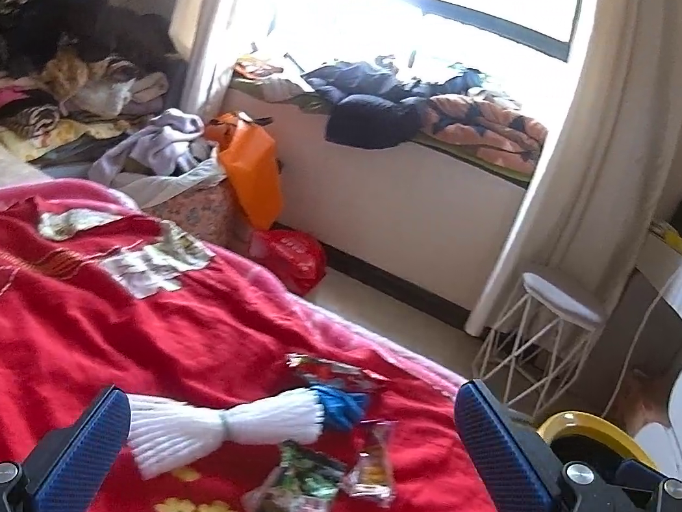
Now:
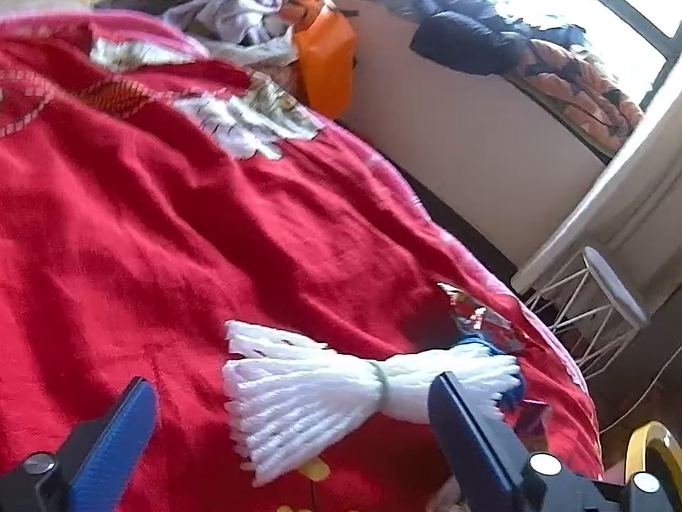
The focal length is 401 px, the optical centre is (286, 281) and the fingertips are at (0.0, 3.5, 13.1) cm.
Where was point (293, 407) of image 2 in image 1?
[161, 435]
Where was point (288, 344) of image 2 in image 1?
[155, 403]
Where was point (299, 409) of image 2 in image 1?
[165, 436]
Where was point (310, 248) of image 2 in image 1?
[189, 349]
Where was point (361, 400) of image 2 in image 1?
[209, 431]
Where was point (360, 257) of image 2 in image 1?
[227, 348]
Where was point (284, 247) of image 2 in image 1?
[169, 352]
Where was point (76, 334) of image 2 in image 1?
[50, 414]
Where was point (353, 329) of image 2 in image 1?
[219, 395]
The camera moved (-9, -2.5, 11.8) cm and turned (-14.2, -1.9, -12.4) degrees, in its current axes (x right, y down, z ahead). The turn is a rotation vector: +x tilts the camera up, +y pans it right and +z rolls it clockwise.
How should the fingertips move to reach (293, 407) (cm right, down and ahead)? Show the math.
Match in image 1: (161, 435)
Lens distortion: too large to triangulate
Depth by eye ≈ 13.9 cm
Right of the camera = (x - centre x) · depth / focal length = (293 - 286) · 13.9 / 401 = 0.2 cm
Down from the camera = (y - centre y) · depth / focal length = (407 - 281) · 13.9 / 401 = 4.4 cm
From the fingertips = (right, down, depth) - fingertips = (0.2, 4.4, 13.9) - (0.0, 3.5, 13.1) = (0.2, 0.9, 0.8) cm
Is that point where the fingertips would close? maybe
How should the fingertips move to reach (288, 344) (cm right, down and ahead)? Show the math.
Match in image 1: (155, 403)
Lens distortion: too large to triangulate
Depth by eye ≈ 14.9 cm
Right of the camera = (x - centre x) · depth / focal length = (288 - 286) · 14.9 / 401 = 0.1 cm
Down from the camera = (y - centre y) · depth / focal length = (344 - 281) · 14.9 / 401 = 2.3 cm
From the fingertips = (right, down, depth) - fingertips = (0.1, 2.3, 14.9) - (0.0, 3.5, 13.1) = (0.1, -1.2, 1.8) cm
Is that point where the fingertips would close? no
